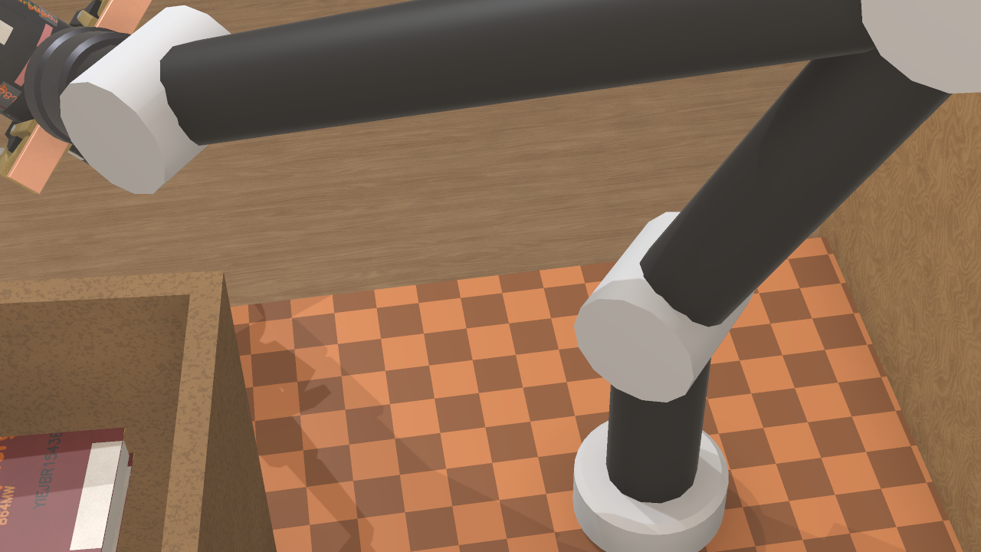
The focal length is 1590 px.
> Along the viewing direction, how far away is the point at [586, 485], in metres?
0.86
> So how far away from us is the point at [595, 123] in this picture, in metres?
2.26
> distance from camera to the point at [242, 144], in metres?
2.24
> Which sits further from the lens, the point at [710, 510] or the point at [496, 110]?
point at [496, 110]
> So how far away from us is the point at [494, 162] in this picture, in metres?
2.20
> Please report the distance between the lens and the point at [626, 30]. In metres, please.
0.61
